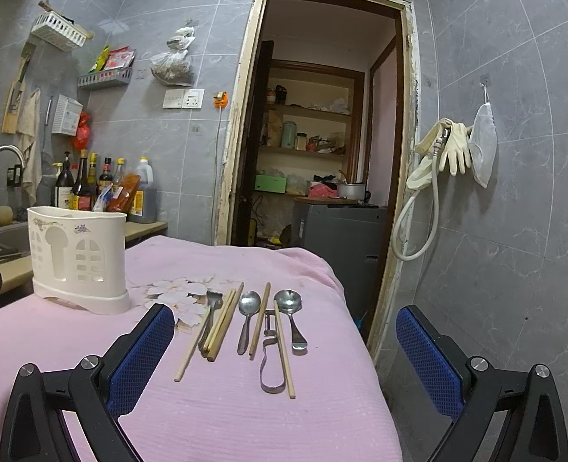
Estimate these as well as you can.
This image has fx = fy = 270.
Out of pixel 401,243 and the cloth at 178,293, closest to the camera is the cloth at 178,293.
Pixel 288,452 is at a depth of 0.144 m.
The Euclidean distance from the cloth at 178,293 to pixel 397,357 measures 1.075 m.
